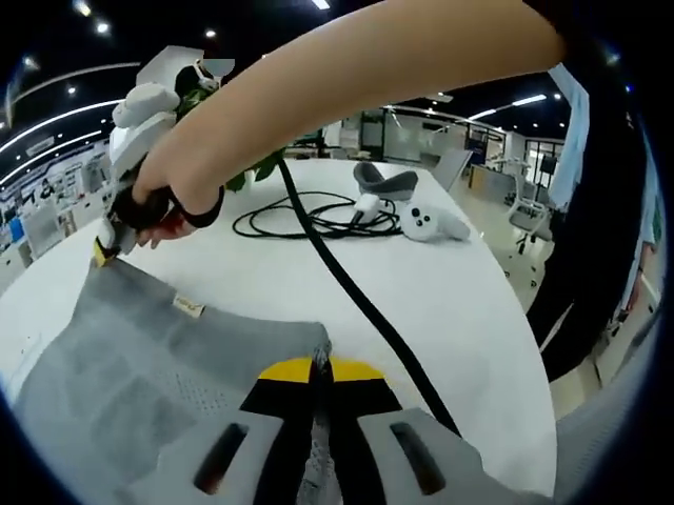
1. Between the small tag at x=186, y=306 and the point at x=385, y=167, what's the distance? In cm, please. Return JSON.
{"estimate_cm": 121.9}
2. When you look at this photo, can you tell me which of the two, the white controller at x=432, y=222 or the small tag at x=186, y=306, is positioned farther away from the camera that took it? Return JSON.
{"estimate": "white controller"}
3. Estimate how far the white controller at x=432, y=222 lies from the point at x=349, y=270 in the physical scene. In cm, please. Return JSON.
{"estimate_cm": 17.3}
4. which one is more distant the point at x=349, y=270 or the point at x=443, y=375
Return JSON.
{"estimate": "point at x=349, y=270"}
